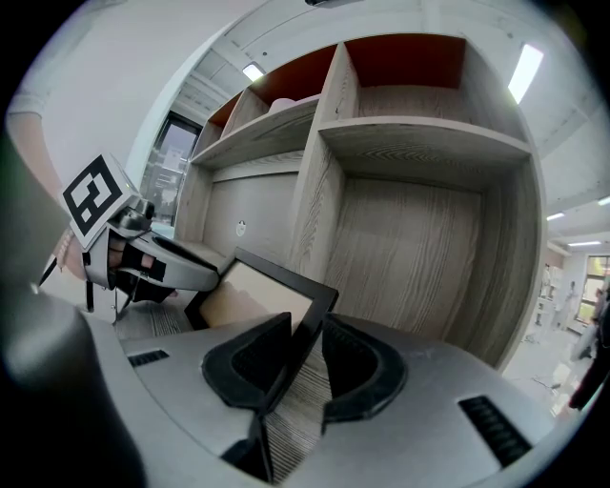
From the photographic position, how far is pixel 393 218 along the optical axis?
8.62 inches

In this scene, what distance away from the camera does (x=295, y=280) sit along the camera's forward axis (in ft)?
0.402

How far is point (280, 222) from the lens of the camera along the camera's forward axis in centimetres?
34.5

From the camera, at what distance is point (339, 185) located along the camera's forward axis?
237mm

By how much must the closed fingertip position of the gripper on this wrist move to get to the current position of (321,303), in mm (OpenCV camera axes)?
(19, -4, 4)

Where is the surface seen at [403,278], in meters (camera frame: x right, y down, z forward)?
(0.158, 0.059, 0.205)

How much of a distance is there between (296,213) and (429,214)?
0.695ft

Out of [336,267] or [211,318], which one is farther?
[336,267]

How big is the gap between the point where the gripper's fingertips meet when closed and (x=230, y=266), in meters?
0.093

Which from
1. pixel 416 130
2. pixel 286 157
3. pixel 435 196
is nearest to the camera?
pixel 416 130

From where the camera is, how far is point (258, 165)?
38.3 centimetres

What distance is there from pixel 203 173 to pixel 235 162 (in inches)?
8.98

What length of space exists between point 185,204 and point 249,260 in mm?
601

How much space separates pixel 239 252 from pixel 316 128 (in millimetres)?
175

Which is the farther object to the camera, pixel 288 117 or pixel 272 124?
pixel 272 124

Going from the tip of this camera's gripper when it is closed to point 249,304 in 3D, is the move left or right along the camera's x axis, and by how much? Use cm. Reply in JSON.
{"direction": "left", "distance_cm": 4.7}

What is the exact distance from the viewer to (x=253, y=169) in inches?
15.70

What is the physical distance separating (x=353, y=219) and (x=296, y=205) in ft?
0.447

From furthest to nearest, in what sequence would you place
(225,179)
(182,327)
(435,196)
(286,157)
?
1. (225,179)
2. (286,157)
3. (435,196)
4. (182,327)

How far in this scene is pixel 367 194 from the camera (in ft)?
0.795

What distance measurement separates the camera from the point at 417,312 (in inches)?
7.38

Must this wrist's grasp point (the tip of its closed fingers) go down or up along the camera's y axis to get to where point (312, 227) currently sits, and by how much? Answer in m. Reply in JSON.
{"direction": "up", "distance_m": 0.074}

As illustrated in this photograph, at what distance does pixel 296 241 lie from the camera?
0.166m

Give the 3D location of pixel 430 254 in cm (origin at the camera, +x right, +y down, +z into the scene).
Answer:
(19.5, 1.8, 18.6)

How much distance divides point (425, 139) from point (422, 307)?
237 mm

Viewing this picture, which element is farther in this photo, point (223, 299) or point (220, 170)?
point (220, 170)

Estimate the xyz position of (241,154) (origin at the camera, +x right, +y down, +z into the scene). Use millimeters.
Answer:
(-196, -265, 372)
